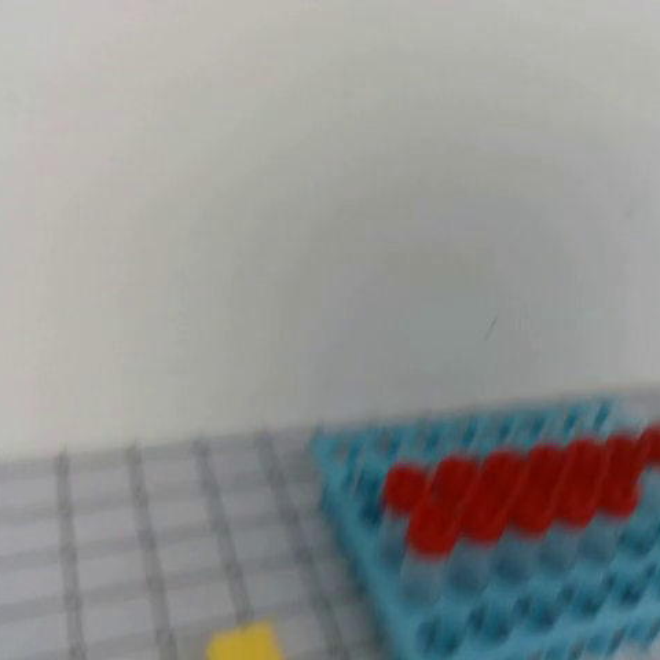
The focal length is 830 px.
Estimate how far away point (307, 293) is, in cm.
65.7
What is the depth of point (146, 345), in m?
0.627
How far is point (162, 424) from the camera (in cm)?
66.6
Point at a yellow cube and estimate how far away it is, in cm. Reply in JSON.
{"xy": [261, 640], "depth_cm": 47.0}
